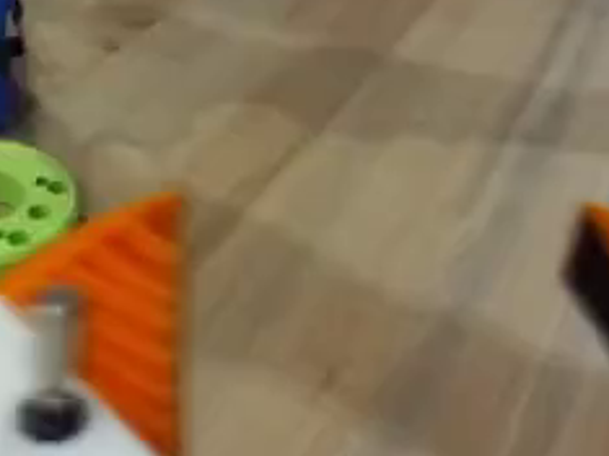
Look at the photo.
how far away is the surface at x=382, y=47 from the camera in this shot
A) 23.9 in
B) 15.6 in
A) 23.9 in
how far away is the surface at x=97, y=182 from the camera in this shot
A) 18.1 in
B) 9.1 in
A) 18.1 in
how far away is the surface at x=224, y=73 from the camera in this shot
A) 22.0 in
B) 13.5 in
A) 22.0 in
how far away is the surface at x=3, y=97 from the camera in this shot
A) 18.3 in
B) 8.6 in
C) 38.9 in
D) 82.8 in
A) 18.3 in
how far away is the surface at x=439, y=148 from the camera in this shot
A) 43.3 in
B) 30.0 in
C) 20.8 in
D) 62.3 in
C) 20.8 in
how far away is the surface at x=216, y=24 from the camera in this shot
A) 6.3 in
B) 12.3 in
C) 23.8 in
C) 23.8 in
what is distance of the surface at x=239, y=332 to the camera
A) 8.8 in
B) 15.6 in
B) 15.6 in
